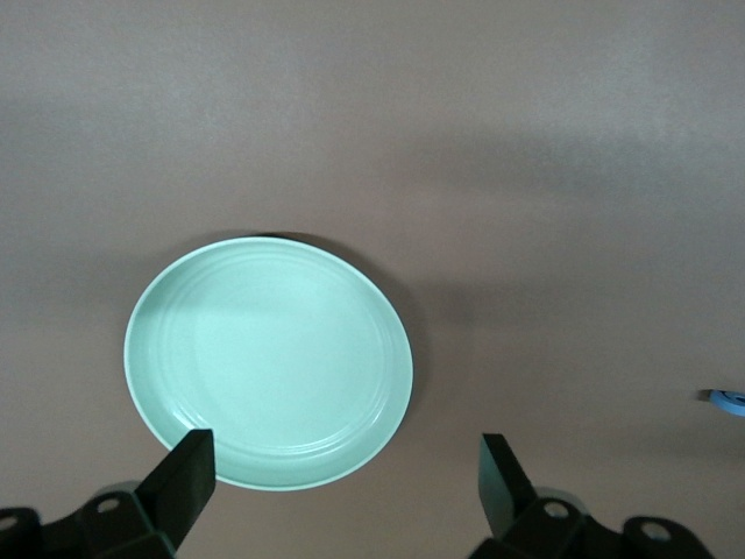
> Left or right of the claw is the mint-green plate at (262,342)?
Left
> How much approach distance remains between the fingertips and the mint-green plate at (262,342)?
16.8 cm
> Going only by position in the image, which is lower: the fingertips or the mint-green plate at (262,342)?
The fingertips
